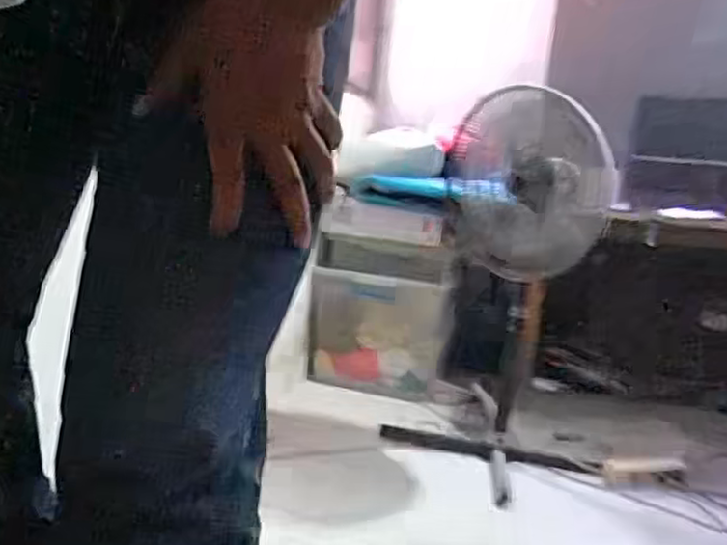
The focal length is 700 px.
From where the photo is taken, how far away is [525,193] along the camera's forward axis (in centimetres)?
164.2

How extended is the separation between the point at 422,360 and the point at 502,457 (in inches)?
17.41

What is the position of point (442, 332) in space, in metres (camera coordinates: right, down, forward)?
(0.236, 0.180, 2.134)

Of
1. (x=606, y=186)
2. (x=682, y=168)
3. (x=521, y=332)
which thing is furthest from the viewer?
(x=682, y=168)

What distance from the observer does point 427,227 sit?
2.081 meters

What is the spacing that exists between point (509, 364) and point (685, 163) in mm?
857

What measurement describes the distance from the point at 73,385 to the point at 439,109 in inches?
73.73

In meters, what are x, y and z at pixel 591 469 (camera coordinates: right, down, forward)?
(0.547, 0.476, 1.751)

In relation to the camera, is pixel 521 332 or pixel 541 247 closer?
pixel 541 247

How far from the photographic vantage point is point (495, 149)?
1718mm

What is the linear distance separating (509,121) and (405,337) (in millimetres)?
734

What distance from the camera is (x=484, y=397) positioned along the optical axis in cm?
193.5

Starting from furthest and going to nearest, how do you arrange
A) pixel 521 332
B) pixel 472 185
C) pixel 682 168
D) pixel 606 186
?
pixel 682 168
pixel 521 332
pixel 472 185
pixel 606 186

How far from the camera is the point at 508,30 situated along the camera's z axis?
2214 millimetres

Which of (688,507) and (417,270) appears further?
(417,270)

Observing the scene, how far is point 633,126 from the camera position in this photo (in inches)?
93.95

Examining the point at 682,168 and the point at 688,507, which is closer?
the point at 688,507

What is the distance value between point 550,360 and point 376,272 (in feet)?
1.988

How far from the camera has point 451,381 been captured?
2.032 metres

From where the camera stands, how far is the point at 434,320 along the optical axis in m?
2.142

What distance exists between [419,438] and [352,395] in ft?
0.696

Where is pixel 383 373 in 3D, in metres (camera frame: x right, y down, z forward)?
(0.058, 0.299, 2.077)

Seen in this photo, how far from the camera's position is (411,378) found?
2.065m
